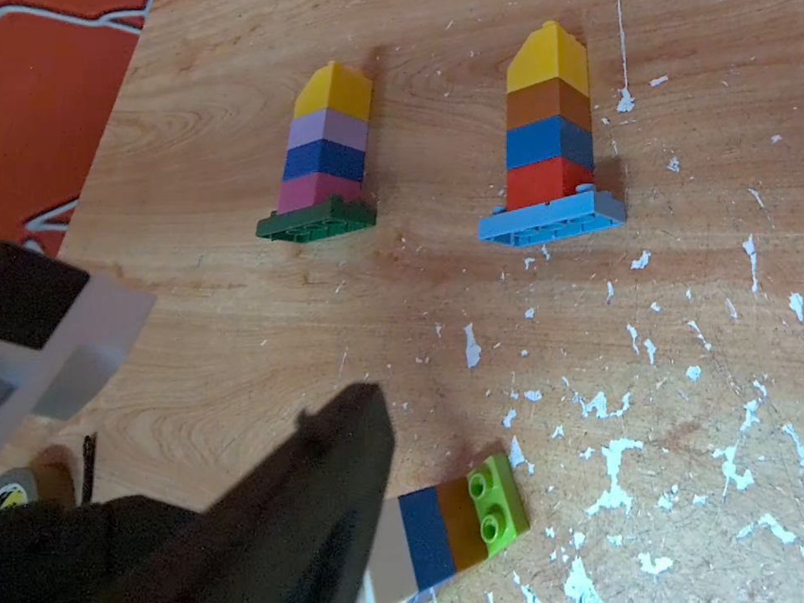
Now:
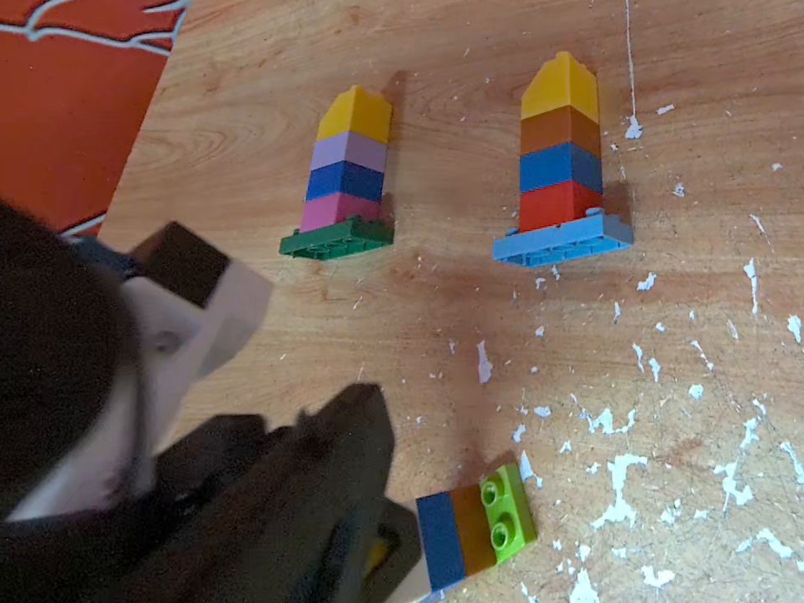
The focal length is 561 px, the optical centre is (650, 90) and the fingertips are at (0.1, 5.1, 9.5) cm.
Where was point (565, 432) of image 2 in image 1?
[557, 417]
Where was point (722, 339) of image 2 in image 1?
[720, 318]
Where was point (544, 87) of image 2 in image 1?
[531, 60]
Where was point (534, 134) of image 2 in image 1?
[521, 108]
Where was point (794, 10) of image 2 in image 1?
out of view
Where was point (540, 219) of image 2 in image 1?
[528, 197]
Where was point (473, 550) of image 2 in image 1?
[463, 545]
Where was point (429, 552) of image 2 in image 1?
[415, 550]
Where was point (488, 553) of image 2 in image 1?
[479, 547]
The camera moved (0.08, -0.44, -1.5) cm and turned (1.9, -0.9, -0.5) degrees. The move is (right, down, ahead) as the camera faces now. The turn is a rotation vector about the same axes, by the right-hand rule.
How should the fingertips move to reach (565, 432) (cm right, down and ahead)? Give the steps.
In image 1: (557, 417)
Lens distortion: small
Without the rotation = (557, 417) rotated by (-1.9, 0.9, 0.5) degrees = (561, 441)
Shift in y = 441 - 432 = 9 px, too small to triangulate
Estimated depth ≈ 27.0 cm
Right of the camera ≈ -4.1 cm
Down from the camera ≈ 15.4 cm
Offset = (right, down, depth) - fingertips = (-4.1, 15.4, 27.0) - (0.1, 5.1, 9.5) = (-4.2, 10.3, 17.5) cm
Between the fingers? no
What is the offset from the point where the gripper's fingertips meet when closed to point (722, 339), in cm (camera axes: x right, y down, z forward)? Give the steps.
In image 1: (720, 318)
Lens distortion: small
Without the rotation = (720, 318) rotated by (-1.9, 0.9, 0.5) degrees = (728, 341)
Shift in x = 728 - 722 = 6 px, too small to triangulate
Estimated depth ≈ 25.4 cm
Right of the camera ≈ 3.2 cm
Down from the camera ≈ 10.5 cm
Offset = (right, down, depth) - fingertips = (3.2, 10.5, 25.4) - (0.1, 5.1, 9.5) = (3.1, 5.4, 15.9) cm
Between the fingers? no
